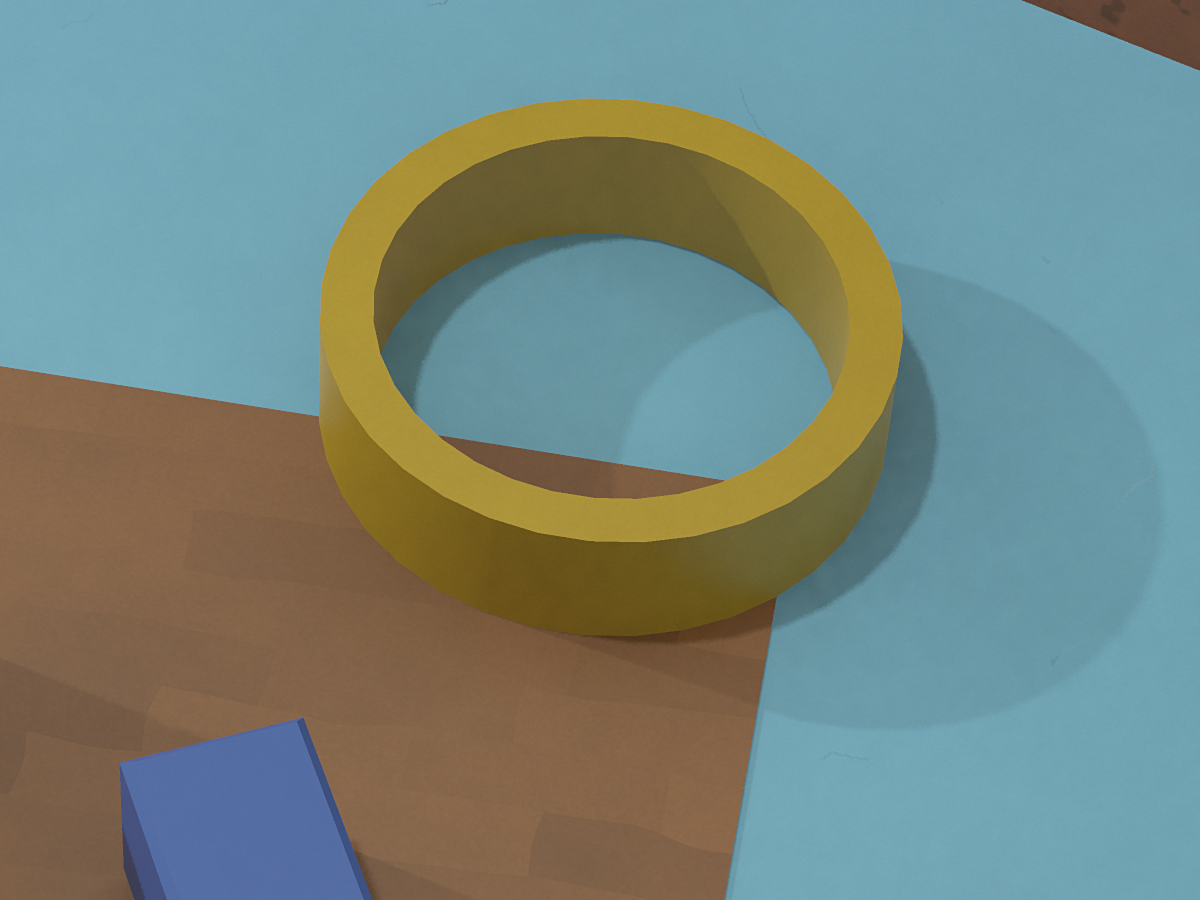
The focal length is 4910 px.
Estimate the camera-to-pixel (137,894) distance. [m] 0.729
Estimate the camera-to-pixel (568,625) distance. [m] 0.770
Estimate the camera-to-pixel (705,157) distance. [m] 0.805
